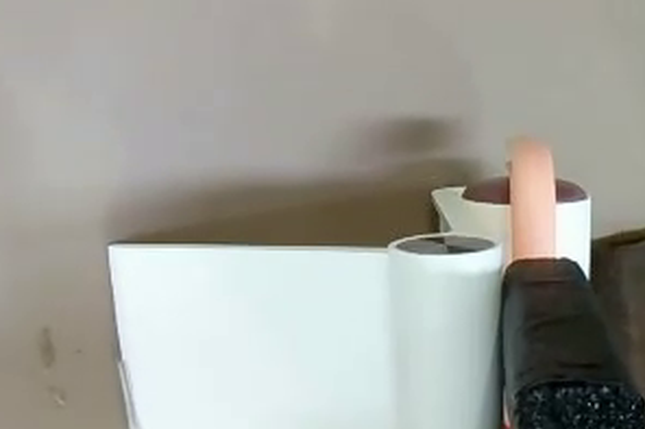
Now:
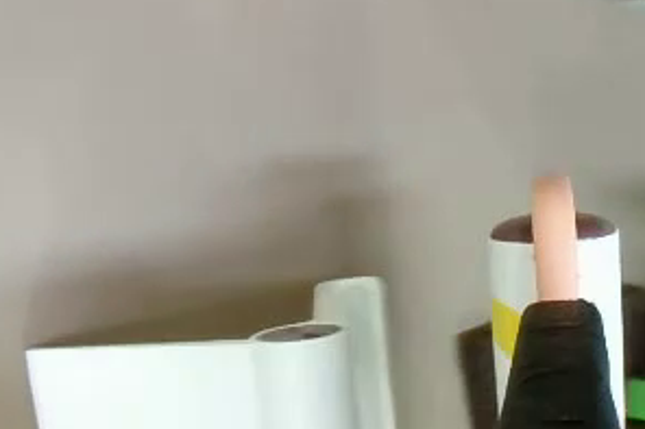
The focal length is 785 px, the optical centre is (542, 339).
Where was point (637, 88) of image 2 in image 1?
out of view
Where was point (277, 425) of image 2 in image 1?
[411, 346]
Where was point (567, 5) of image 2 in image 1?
out of view
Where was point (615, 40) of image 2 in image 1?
out of view
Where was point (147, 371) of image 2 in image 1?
[252, 276]
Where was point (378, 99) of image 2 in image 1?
out of view
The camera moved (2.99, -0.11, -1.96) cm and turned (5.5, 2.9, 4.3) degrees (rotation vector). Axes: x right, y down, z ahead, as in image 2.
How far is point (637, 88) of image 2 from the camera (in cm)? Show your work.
Same point in image 1: out of view, so can't triangulate
Depth by eye ≈ 44.6 cm
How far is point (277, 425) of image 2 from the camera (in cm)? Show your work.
Same point in image 1: (411, 346)
Lens distortion: too large to triangulate
Depth by eye ≈ 19.3 cm
